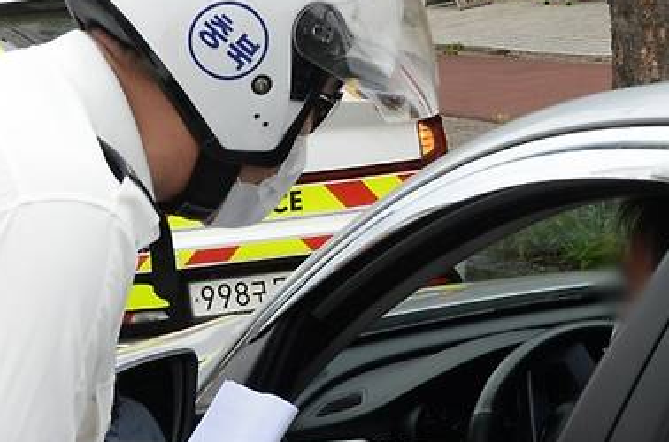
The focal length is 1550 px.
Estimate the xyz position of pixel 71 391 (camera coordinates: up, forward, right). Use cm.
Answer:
(-17, 153, -26)

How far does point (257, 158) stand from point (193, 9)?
0.70ft

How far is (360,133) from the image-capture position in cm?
539

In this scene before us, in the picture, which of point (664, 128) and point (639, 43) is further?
point (639, 43)

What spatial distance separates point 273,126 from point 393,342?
0.83 metres

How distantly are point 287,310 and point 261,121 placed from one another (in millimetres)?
570

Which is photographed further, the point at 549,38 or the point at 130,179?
the point at 549,38

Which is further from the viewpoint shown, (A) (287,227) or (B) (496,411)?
(A) (287,227)

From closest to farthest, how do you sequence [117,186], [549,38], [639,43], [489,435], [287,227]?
[117,186] < [489,435] < [287,227] < [639,43] < [549,38]

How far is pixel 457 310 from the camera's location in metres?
2.87

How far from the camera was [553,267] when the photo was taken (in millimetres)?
2655

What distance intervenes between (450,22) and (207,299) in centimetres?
1170

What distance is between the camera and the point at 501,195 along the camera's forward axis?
2.02m

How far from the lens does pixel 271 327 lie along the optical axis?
2460 millimetres

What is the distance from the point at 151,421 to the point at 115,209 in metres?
0.84

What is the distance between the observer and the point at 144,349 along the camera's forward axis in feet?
10.4

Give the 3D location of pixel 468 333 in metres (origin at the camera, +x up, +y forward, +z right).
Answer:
(-0.21, 2.84, 0.25)

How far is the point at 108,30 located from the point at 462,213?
1.78ft

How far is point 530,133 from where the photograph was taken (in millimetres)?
2047

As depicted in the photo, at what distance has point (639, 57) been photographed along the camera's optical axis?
20.9 feet

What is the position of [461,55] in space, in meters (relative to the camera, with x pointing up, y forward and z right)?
(1.55, 14.51, 1.19)

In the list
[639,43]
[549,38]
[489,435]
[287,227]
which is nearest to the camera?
[489,435]

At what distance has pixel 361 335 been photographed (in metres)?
2.53
